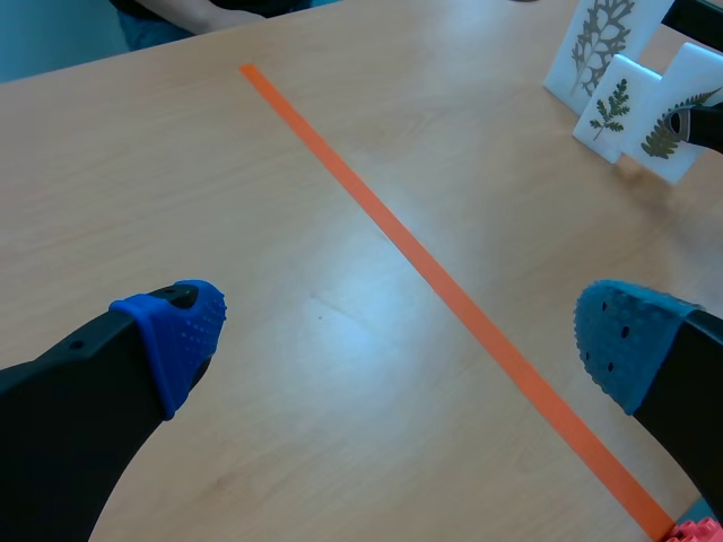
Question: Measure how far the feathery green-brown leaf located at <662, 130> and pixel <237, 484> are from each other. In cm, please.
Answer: 45.9cm

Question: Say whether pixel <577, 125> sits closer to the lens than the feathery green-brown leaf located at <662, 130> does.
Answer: no

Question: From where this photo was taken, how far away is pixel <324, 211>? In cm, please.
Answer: 40.3cm

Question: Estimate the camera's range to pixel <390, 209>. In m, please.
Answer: 0.408m

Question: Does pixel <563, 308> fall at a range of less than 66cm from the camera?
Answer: yes

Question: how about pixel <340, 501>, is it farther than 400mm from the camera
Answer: no

